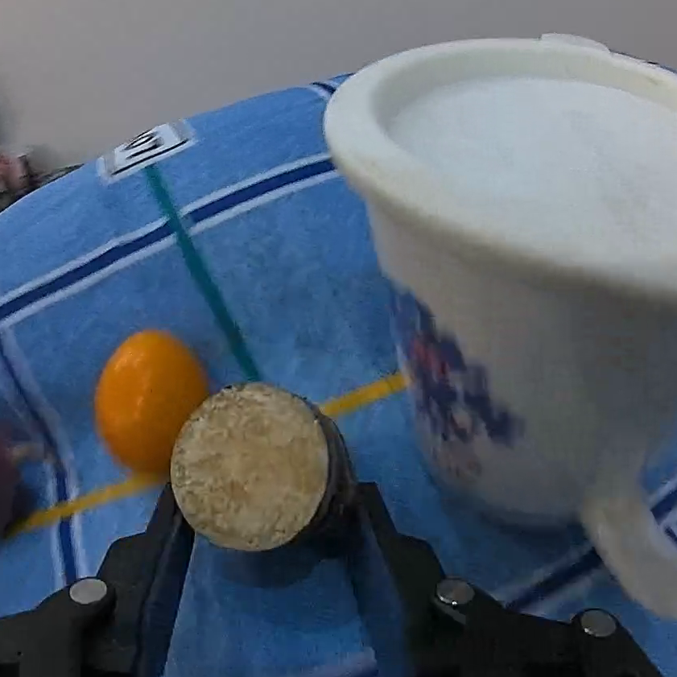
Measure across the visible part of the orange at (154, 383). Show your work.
Actual span ≈ 4.0 cm
Edge pixels: (115, 458), (177, 340)
Span in pixels = √((177 - 115)² + (458 - 340)²) = 133 px
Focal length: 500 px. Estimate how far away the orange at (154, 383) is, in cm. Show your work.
Depth = focal length · actual span / span in pixels = 500 · 4.0 / 133 = 15.0 cm
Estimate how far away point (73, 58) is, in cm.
104.1
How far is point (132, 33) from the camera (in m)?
0.950
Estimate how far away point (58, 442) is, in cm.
16.9
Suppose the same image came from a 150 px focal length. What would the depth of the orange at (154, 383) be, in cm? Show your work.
Depth = focal length · actual span / span in pixels = 150 · 4.0 / 133 = 4.5 cm
